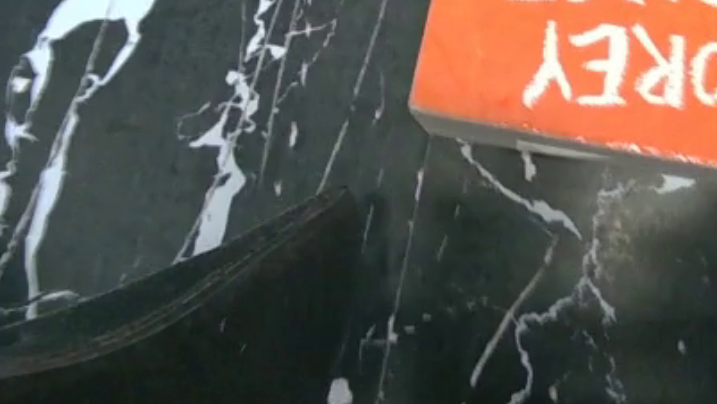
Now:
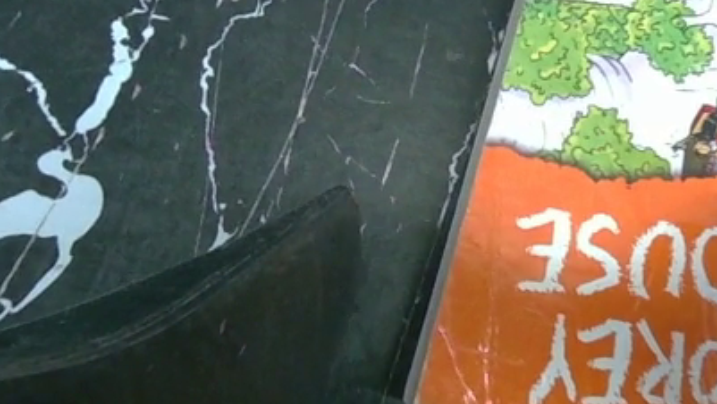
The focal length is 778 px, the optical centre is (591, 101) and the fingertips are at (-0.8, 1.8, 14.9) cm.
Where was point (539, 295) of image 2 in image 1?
[527, 4]
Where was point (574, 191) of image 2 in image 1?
out of view
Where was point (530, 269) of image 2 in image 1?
out of view
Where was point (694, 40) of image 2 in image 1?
out of view
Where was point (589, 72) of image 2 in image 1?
out of view
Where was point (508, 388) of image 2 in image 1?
[502, 89]
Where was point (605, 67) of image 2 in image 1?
out of view
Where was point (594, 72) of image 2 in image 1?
out of view
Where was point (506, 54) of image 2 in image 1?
out of view
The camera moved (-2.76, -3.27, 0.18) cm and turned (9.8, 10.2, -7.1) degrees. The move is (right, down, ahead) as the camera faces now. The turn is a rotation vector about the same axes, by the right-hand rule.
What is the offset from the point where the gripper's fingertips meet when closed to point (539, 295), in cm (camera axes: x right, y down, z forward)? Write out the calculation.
Match in image 1: (527, 4)
Lens distortion: small
Without the rotation = (527, 4) rotated by (-9.8, -10.2, 7.1) degrees = (390, 121)
Parallax in y = 121 - 295 = -174 px
Pixels from centre = 121 - 101 = 20 px
Depth = (focal length · move down - pixels from centre · move ahead) / parallax = (778 · (-3.27) - 20 · 0.18) / (-174) = (-2544.06 - 3.6) / (-174) = -2547.66 / (-174) = 14.6 cm
Right of the camera = (x - centre x) · depth / focal length = (539 - 591) · 14.6 / 778 = -1.0 cm
Down from the camera = (y - centre y) · depth / focal length = (295 - 101) · 14.6 / 778 = 3.6 cm
From the fingertips = (right, down, depth) - fingertips = (-1.0, 3.6, 14.6) - (-0.8, 1.8, 14.9) = (-0.2, 1.8, -0.3) cm
If I closed now, would that point be between the fingertips? yes
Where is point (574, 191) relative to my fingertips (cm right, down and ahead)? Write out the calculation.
Match in image 1: out of view, so can't triangulate
Estimated depth ≈ 16.0 cm
Right of the camera = (x - centre x) · depth / focal length = (574 - 591) · 16.0 / 778 = -0.3 cm
Down from the camera = (y - centre y) · depth / focal length = (191 - 101) · 16.0 / 778 = 1.9 cm
From the fingertips = (right, down, depth) - fingertips = (-0.3, 1.9, 16.0) - (-0.8, 1.8, 14.9) = (0.5, 0.1, 1.1) cm
If I closed now, would that point be between the fingertips? maybe
